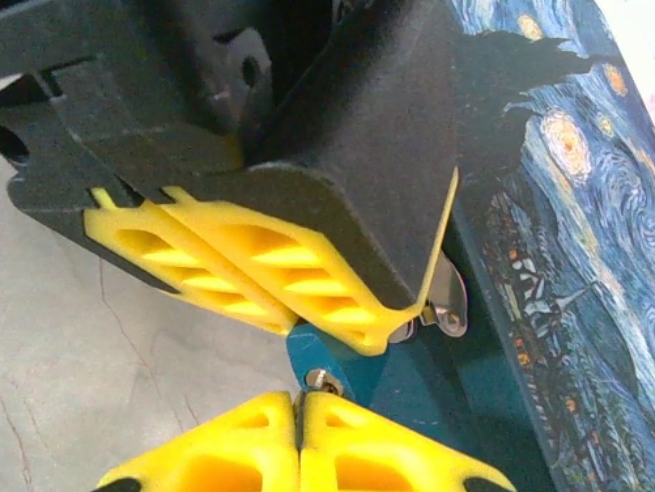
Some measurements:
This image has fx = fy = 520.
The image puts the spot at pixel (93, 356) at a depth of 5.2 inches.
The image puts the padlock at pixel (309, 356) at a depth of 4.0 inches.
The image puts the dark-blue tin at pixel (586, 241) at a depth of 5.7 inches.
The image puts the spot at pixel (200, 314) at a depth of 6.1 inches.
